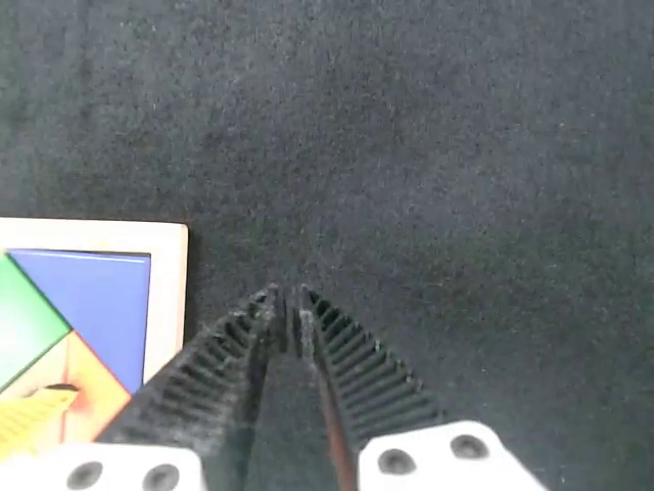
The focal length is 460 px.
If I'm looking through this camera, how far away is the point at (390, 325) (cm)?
16.1 centimeters
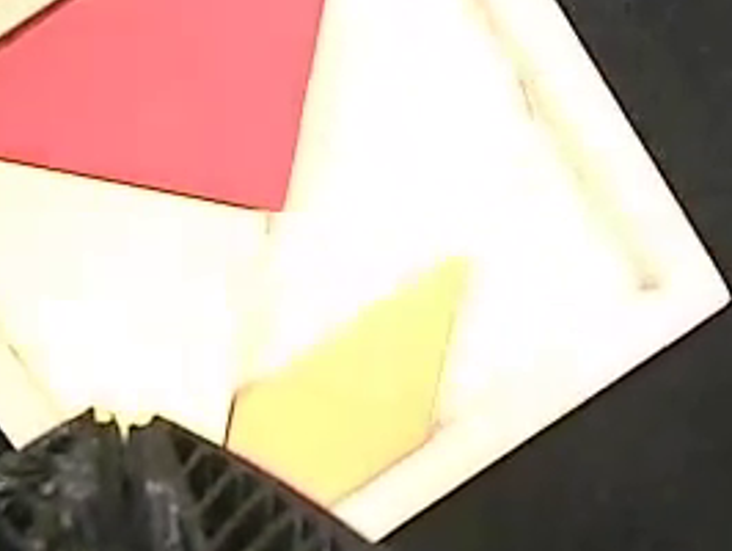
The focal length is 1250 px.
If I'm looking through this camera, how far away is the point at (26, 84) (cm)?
20.3 centimeters
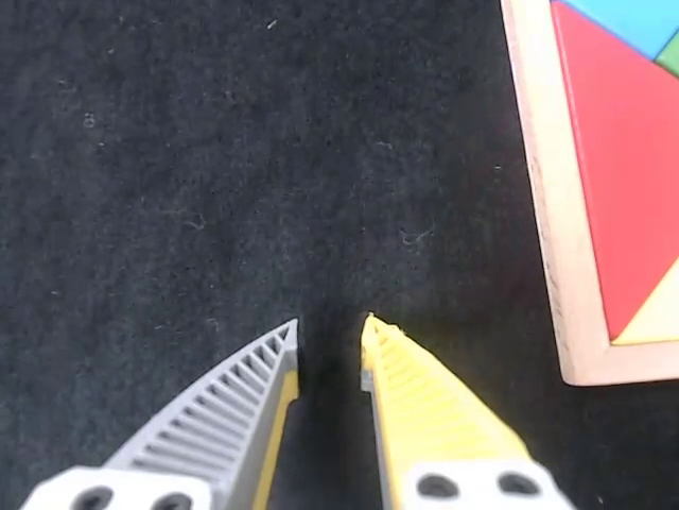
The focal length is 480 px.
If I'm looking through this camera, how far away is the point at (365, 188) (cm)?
14.3 centimeters
